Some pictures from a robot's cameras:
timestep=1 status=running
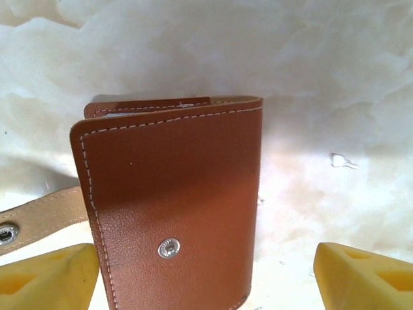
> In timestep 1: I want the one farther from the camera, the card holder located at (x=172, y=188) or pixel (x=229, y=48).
pixel (x=229, y=48)
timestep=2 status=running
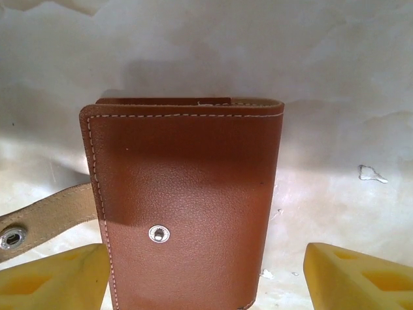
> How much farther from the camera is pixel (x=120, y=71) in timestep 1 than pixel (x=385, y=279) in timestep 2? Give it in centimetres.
4.4 centimetres
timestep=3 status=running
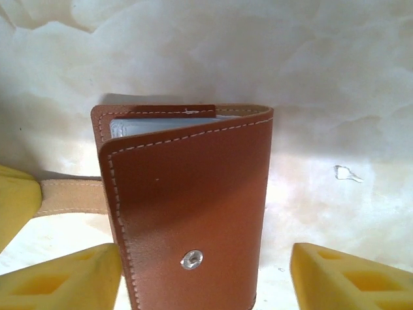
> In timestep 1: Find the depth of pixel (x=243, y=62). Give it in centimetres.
11.3 centimetres
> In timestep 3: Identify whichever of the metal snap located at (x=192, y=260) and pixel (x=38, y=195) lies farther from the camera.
pixel (x=38, y=195)
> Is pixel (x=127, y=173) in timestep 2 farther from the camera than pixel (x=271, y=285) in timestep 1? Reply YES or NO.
NO
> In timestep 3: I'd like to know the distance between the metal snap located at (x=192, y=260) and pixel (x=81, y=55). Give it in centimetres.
10.1 centimetres
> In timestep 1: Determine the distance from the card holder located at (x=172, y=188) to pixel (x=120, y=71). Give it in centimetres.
6.0 centimetres
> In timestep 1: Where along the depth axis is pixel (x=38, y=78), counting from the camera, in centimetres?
11.4 centimetres
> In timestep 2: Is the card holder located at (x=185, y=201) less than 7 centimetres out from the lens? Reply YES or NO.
NO
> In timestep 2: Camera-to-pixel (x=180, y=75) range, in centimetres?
10.5 centimetres
